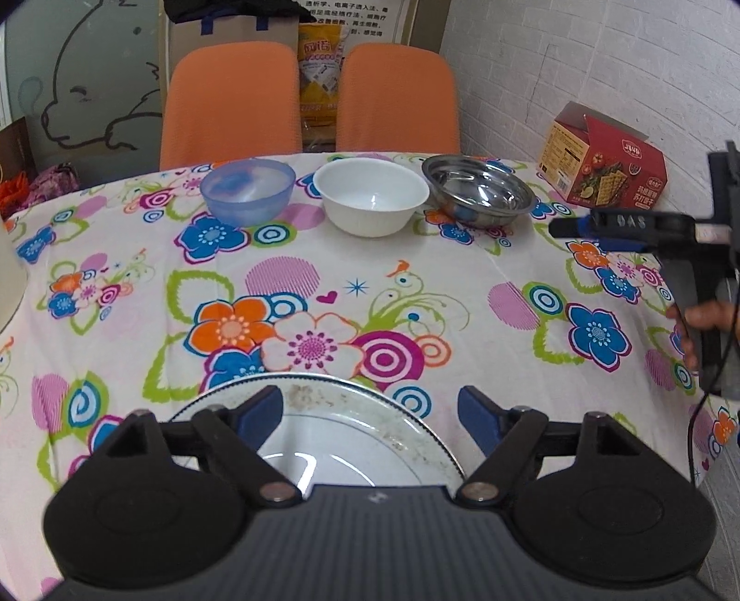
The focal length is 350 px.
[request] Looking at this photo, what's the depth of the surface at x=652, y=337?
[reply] ~31.7 centimeters.
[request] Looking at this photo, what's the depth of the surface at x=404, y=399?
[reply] ~23.2 centimeters.
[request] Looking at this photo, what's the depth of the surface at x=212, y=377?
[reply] ~21.7 centimeters.
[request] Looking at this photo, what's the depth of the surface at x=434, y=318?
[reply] ~28.7 centimeters.
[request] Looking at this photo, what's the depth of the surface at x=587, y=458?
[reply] ~6.5 centimeters.
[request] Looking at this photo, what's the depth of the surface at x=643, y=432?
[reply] ~22.9 centimeters.
